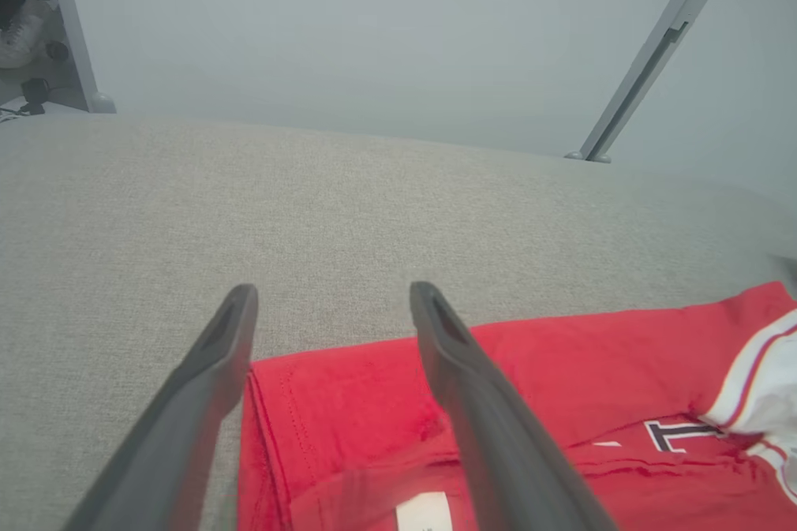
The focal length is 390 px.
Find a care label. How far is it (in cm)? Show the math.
Location: (424, 512)
Edges: (395, 512), (450, 512)
Span in pixels = 450 - 395 = 55 px
Physical span ≈ 2.6 cm
Distance = focal length × physical span / span in pixels = 390 × 2.6 / 55 = 18.4 cm
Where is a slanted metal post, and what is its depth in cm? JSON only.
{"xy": [650, 60], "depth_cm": 68.3}
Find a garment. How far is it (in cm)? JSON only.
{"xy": [546, 375], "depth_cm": 23.6}
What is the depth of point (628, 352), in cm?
25.1
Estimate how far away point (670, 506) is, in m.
0.194
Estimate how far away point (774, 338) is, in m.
0.258
